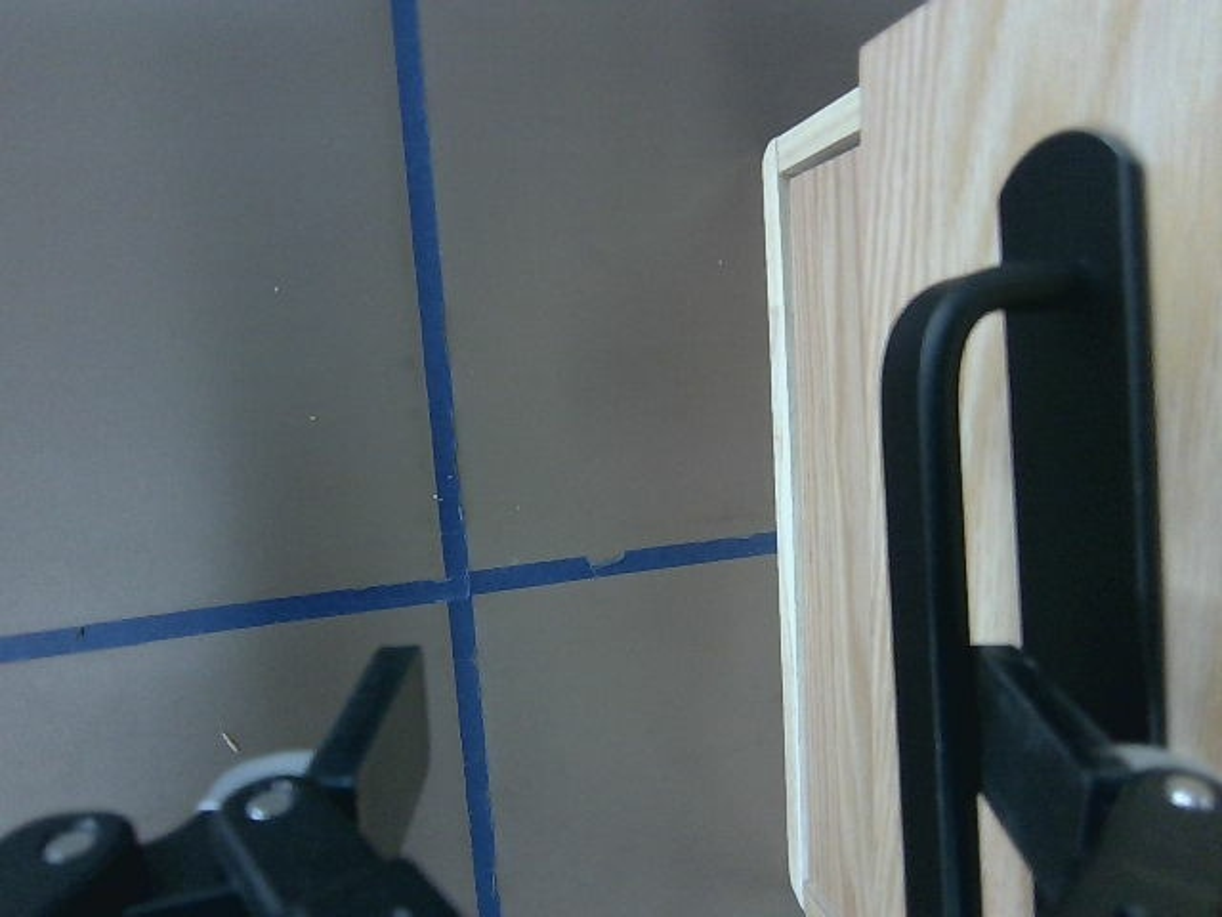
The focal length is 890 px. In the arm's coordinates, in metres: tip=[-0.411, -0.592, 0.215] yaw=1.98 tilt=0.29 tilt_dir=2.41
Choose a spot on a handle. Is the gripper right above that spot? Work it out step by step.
Handle: at (936, 574)
Spot straight below the gripper: (530, 509)
Offset right in the picture ≈ 0.030 m
Offset up in the picture ≈ 0.022 m, ignoring height (the point only appears below the landing spot because of the viewpoint)
Picture right, in the arm's axes = (cos(yaw), sin(yaw)) = (cos(1.98), sin(1.98)) = (-0.398, 0.917)
Picture up, in the arm's axes = (-sin(yaw), cos(yaw)) = (-0.917, -0.398)
Move = offset right × picture right + offset up × picture up = 0.030 × (-0.398, 0.917) + 0.022 × (-0.917, -0.398) = (-0.032, 0.019) m
New position = tip + move = (-0.411, -0.592) + (-0.032, 0.019) = (-0.443, -0.573) m
Length of the move = √((-0.032)² + 0.019²) = 0.037 m
Lined up (within 0.02 m)? 0.037 ≥ 0.02, so no
